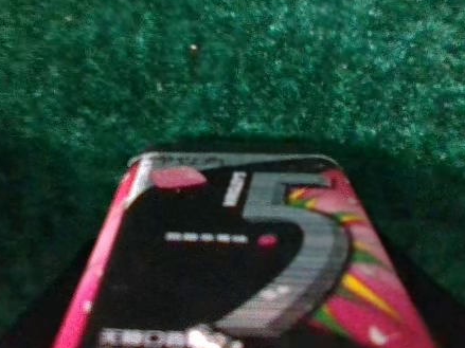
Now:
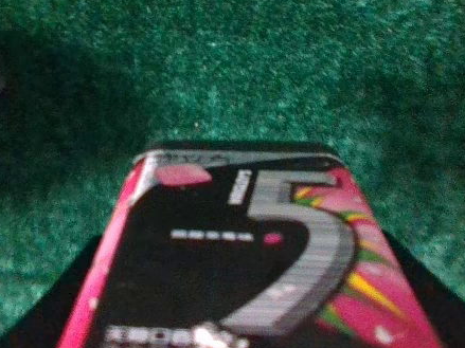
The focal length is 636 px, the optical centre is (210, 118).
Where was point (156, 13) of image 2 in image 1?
[172, 92]
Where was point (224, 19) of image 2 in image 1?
[284, 105]
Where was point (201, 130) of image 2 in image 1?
hidden
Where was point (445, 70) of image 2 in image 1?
out of view
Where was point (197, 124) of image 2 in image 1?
hidden
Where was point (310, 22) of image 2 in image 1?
[433, 114]
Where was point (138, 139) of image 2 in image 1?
hidden
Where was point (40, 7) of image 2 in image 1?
out of view
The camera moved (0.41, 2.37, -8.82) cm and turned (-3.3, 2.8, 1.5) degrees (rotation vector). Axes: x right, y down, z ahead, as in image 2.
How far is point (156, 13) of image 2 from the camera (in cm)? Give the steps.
In image 1: (172, 92)
Lens distortion: small
Corrected for the turn = (172, 92) rotated by (3.3, -2.8, -1.5) degrees = (139, 56)
Shift in y = 56 − 13 = 43 px
Pixels from centre = 56 − 118 = -62 px
Depth = (focal length × move down − pixels from centre × move ahead) / shift = (636 × 2.37 − (-62) × (-8.82)) / 43 = (1507.32 − 546.84) / 43 = 960.48 / 43 = 22.3 cm
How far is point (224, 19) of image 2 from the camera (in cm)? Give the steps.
In image 1: (284, 105)
Lens distortion: small
Corrected for the turn = (284, 105) rotated by (3.3, -2.8, -1.5) degrees = (252, 67)
Shift in y = 67 − 19 = 48 px
Pixels from centre = 67 − 118 = -51 px
Depth = (focal length × move down − pixels from centre × move ahead) / shift = (636 × 2.37 − (-51) × (-8.82)) / 48 = (1507.32 − 449.82) / 48 = 1057.5 / 48 = 22.0 cm
